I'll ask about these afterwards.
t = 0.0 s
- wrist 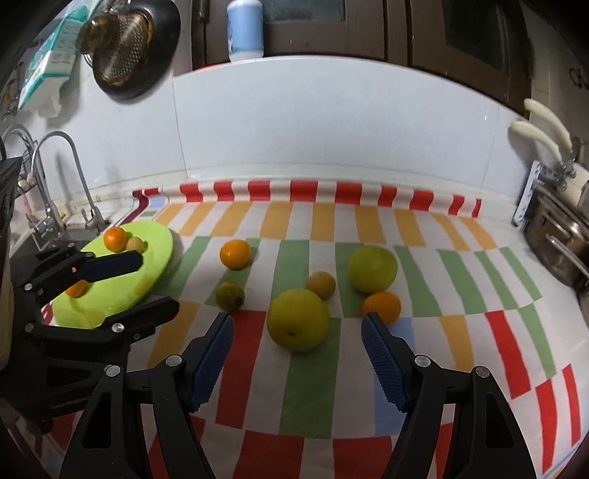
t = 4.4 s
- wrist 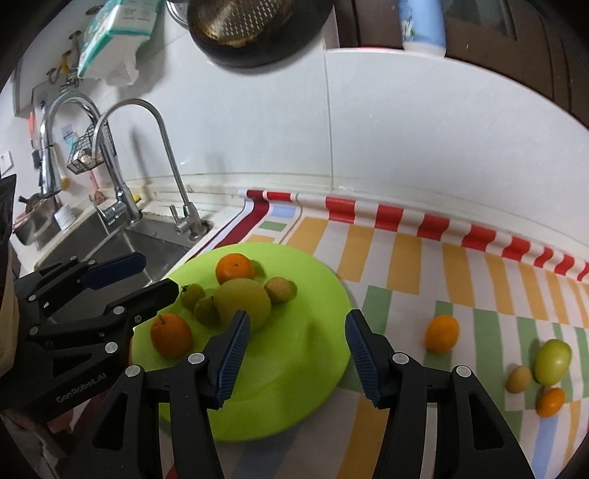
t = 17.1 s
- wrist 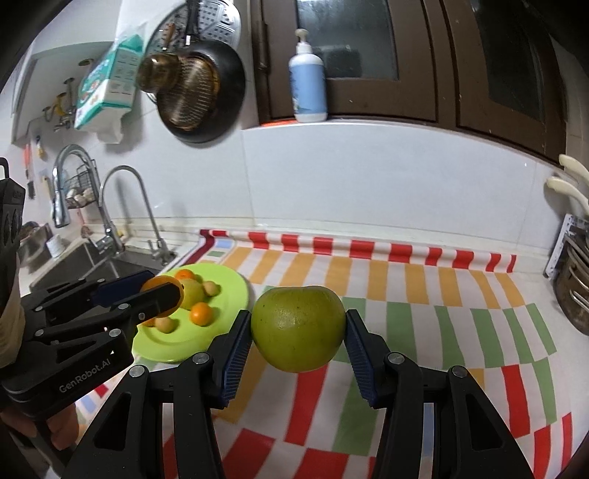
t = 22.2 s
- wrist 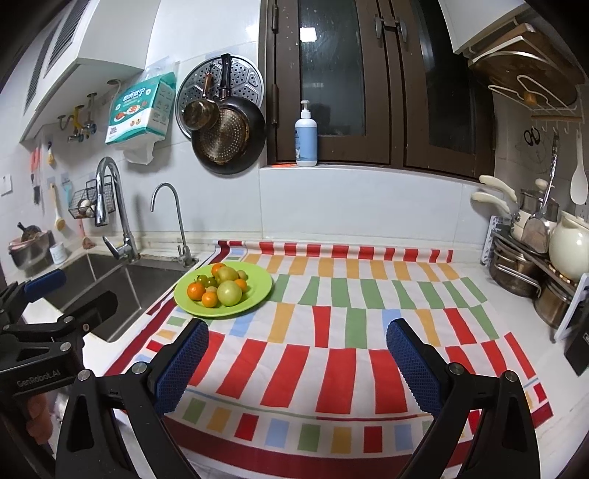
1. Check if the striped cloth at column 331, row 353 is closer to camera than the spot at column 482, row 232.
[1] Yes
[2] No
1
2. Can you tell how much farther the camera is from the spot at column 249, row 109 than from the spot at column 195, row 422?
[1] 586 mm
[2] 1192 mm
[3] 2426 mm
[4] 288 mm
4
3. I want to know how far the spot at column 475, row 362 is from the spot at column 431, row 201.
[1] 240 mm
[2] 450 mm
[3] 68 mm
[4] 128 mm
2
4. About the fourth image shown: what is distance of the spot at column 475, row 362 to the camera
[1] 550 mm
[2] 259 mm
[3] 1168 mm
2
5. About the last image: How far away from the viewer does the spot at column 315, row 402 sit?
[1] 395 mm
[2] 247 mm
2
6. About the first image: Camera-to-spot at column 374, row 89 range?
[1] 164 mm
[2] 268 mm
2
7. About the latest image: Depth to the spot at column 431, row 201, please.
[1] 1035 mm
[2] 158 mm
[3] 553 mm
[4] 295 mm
3
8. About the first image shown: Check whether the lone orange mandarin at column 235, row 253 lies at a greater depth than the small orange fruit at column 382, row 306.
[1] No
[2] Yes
2
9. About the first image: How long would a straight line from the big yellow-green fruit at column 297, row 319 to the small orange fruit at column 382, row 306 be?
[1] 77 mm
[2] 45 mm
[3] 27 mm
1
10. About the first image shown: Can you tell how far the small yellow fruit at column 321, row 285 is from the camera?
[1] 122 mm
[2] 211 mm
2
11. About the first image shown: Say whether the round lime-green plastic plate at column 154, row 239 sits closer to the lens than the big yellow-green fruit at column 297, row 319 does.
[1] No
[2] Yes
1
